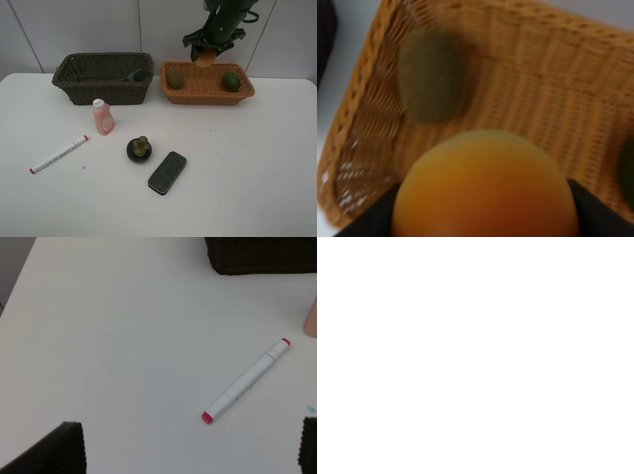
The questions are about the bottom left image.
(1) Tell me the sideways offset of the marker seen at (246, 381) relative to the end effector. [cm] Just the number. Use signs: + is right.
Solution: +7.0
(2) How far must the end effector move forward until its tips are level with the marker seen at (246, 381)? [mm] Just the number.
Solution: 235
